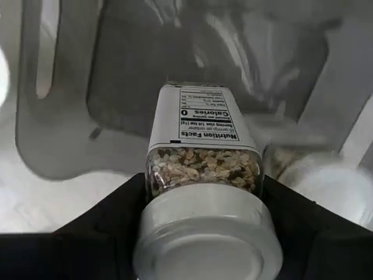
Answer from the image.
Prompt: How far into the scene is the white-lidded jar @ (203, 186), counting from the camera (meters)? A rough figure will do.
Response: 0.07 meters

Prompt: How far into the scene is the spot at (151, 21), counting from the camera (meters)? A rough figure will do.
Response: 0.18 meters

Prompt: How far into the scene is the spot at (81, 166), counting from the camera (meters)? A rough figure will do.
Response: 0.22 meters

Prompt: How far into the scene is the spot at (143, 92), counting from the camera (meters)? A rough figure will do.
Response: 0.20 meters

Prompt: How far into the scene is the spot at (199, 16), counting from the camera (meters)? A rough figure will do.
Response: 0.18 meters

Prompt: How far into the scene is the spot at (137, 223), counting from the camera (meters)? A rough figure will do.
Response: 0.08 meters

